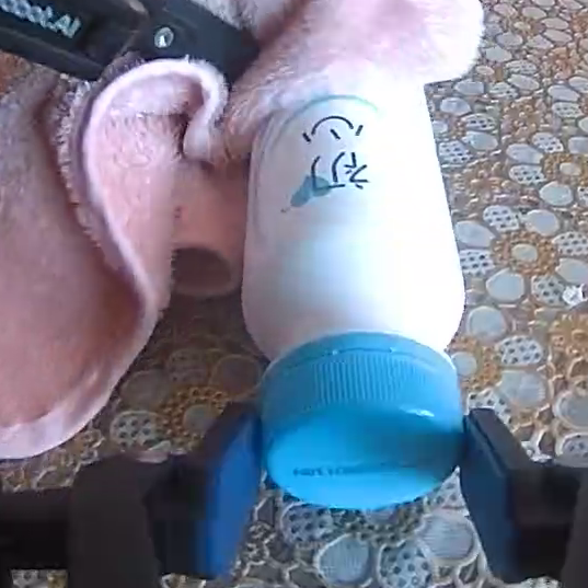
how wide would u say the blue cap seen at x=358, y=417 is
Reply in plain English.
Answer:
The blue cap seen at x=358, y=417: about 3 centimetres.
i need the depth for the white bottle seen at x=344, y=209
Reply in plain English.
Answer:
Roughly 16 centimetres from the viewpoint.
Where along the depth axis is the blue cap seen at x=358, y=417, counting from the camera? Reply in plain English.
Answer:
Approximately 13 centimetres.
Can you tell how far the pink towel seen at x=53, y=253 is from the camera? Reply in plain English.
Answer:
The camera is 19 centimetres from the pink towel seen at x=53, y=253.
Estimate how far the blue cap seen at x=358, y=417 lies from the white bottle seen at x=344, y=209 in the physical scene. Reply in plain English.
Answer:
They're about 5 centimetres apart.
